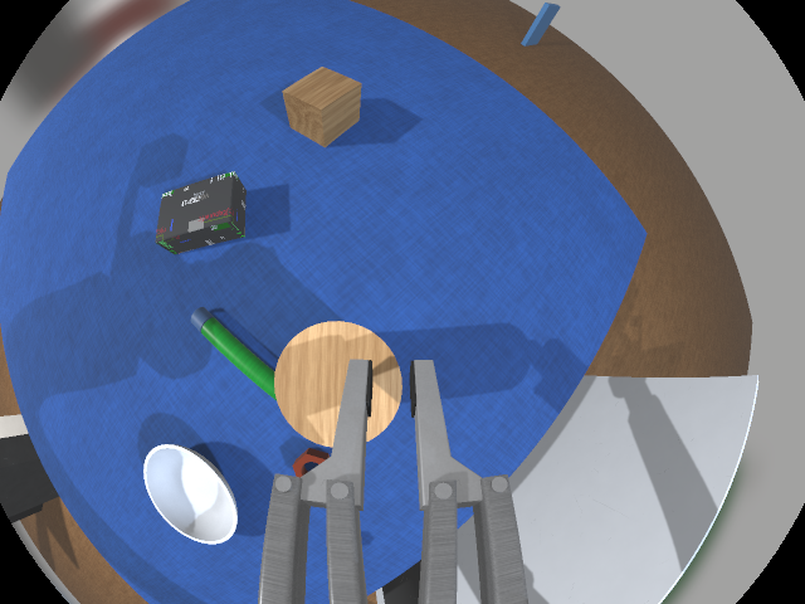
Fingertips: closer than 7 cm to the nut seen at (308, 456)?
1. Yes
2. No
2.
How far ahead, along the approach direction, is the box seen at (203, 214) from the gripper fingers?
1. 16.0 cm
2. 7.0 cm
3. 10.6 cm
3.
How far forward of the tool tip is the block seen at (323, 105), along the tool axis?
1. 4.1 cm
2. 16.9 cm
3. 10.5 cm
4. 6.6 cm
2.
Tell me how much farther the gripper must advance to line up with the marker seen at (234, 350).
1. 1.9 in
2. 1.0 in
1.
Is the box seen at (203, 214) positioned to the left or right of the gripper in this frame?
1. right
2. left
2.
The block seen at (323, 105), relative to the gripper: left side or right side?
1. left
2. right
1.
